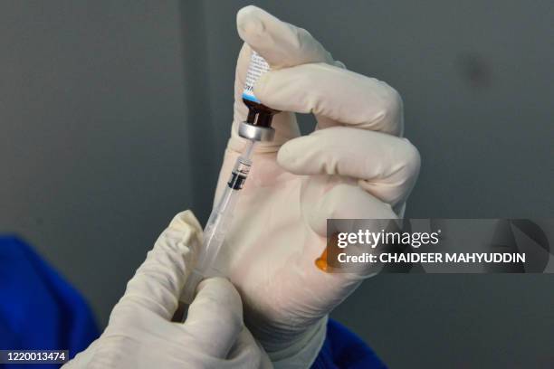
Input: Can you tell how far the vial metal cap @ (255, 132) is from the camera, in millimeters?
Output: Approx. 312 millimeters.
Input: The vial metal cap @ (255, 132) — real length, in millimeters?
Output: Approx. 13 millimeters.
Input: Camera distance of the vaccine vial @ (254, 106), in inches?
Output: Approx. 12.5 inches.
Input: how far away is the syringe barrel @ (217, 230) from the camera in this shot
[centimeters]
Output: Approx. 34.1 centimeters.
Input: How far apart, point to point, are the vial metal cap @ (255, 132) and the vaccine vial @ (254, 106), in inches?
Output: Approx. 0.4 inches.
